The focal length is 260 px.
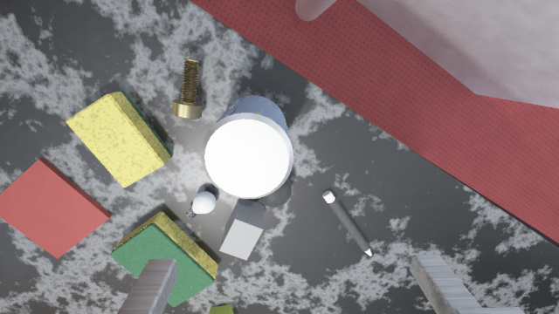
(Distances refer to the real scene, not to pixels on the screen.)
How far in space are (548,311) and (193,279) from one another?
576mm

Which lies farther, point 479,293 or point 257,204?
point 479,293

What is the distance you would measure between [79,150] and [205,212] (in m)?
0.165

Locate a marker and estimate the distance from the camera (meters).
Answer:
(347, 221), 0.349 meters

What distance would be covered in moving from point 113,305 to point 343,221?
0.367m

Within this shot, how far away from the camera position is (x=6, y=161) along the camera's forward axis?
0.315 m

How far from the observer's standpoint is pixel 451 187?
35.0cm

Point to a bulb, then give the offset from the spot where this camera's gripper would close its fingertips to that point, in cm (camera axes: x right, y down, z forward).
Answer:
(202, 204), offset (-10.0, 0.7, 19.4)

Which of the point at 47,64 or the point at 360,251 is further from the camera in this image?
the point at 360,251

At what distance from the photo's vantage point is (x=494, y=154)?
1119 millimetres

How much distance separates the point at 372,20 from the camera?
92.2 cm

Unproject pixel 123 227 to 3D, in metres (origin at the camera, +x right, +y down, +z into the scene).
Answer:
(-0.208, 0.094, 0.353)

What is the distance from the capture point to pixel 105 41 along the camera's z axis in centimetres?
27.4

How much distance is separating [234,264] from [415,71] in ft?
3.151

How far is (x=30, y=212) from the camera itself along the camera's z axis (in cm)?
33.1

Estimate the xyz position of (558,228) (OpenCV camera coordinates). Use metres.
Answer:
(1.341, 0.346, 1.269)

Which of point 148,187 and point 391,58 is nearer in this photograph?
point 148,187

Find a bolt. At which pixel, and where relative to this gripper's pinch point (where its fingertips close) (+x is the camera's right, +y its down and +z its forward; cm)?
[189, 93], offset (-10.2, -11.6, 15.4)

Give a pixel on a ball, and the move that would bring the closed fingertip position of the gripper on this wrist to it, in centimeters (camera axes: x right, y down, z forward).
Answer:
[278,195], offset (-0.9, -0.6, 17.6)

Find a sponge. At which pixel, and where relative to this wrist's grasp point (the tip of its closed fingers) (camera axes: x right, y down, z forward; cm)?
(120, 138), offset (-17.4, -6.9, 15.7)

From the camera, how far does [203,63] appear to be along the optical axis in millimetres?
285

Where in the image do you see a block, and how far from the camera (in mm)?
[243, 228], 298 mm

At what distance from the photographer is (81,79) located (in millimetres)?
286
